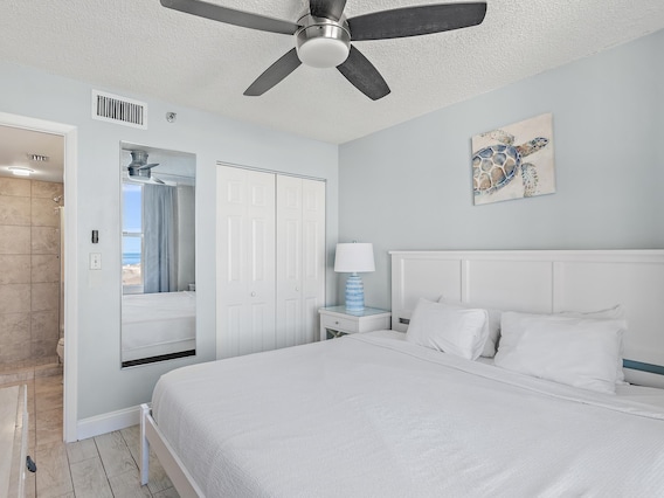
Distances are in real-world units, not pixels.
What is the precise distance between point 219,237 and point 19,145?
1899mm

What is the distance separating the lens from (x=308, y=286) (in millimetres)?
3911

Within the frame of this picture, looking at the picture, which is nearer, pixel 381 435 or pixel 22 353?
pixel 381 435

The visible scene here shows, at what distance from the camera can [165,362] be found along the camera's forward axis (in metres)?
2.96

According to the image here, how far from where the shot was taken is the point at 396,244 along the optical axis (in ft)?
11.6

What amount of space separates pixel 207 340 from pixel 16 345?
9.42ft

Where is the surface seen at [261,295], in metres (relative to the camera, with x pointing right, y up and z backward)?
(-0.68, -0.44, -3.54)

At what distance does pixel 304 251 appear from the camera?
12.7 feet

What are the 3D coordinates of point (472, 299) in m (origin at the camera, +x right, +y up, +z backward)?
(1.04, -0.38, -2.85)

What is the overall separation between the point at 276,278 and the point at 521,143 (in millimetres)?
2345

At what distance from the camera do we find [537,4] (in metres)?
1.85

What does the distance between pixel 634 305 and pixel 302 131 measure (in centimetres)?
288

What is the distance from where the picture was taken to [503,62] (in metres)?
2.40

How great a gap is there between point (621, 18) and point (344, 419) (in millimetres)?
2390

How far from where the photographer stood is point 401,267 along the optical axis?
11.2 feet

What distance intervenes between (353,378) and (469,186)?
5.97 ft

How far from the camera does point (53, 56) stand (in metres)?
2.23

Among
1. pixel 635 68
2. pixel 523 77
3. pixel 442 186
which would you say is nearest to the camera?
pixel 635 68

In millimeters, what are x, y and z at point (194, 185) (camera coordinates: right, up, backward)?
(-1154, 533, -3105)

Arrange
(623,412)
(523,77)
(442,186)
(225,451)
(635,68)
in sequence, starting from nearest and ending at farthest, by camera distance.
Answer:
(225,451) → (623,412) → (635,68) → (523,77) → (442,186)

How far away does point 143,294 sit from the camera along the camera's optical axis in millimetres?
2874

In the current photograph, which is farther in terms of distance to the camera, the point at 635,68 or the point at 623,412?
the point at 635,68

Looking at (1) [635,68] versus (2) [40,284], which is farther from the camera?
(2) [40,284]
